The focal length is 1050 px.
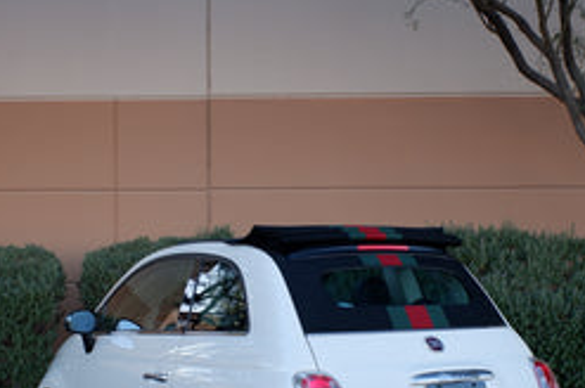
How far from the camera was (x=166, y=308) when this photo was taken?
18.3 feet

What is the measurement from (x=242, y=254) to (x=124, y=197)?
6.58 m

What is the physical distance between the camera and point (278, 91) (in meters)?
11.6

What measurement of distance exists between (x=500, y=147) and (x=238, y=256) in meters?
6.84

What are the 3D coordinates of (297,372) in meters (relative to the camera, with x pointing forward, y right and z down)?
(4.43, 0.02, 0.76)

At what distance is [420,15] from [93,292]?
15.8 ft

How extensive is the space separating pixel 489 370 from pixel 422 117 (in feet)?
23.1

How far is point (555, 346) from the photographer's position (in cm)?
843

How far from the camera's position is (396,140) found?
37.8 ft

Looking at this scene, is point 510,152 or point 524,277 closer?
point 524,277

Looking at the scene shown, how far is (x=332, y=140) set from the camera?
11.5 m

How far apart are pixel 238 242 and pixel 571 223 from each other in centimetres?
685

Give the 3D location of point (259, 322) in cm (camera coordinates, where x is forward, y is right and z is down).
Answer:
(473, -15, 58)

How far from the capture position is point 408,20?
11.6 metres

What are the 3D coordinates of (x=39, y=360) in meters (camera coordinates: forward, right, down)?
(8.67, -2.11, 1.39)

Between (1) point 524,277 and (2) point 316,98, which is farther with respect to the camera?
(2) point 316,98

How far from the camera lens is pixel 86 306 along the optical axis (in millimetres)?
9710

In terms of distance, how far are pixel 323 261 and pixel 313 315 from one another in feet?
1.14

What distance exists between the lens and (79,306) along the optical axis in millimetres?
10919

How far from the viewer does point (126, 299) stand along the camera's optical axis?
242 inches
